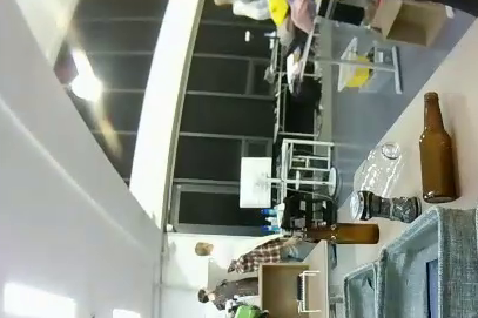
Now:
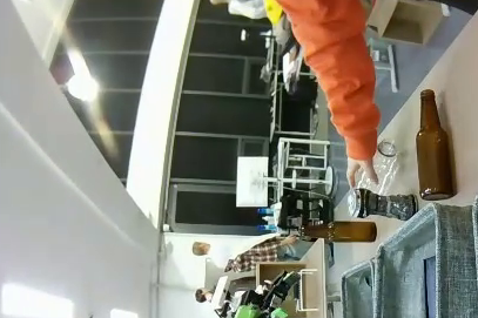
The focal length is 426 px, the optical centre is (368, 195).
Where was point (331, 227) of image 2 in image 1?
[334, 228]
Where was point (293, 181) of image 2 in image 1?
[296, 182]
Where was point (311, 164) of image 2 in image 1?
[315, 166]
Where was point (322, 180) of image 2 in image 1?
[325, 181]
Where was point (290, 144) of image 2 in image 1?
[294, 145]
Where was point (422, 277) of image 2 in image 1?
[424, 280]
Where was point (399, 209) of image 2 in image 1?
[402, 211]
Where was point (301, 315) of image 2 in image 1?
[303, 316]
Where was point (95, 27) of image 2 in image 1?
[99, 27]
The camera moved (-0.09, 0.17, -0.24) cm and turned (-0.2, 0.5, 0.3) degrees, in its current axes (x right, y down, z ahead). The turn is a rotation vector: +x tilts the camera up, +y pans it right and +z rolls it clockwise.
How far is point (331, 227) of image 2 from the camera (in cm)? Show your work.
In image 1: (334, 228)
Lens distortion: small
With the camera's turn undone = (334, 228) rotated by (0.2, -0.5, -0.3) degrees = (330, 227)
Parallax in x = 330 - 331 = -1 px, too small to triangulate
Estimated depth ~ 105.4 cm
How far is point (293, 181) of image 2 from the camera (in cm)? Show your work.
In image 1: (296, 182)
Lens distortion: small
With the camera's turn undone = (296, 182) rotated by (0.2, -0.5, -0.3) degrees = (292, 181)
Parallax in x = 292 - 293 = -1 px, too small to triangulate
Estimated depth ~ 467.5 cm
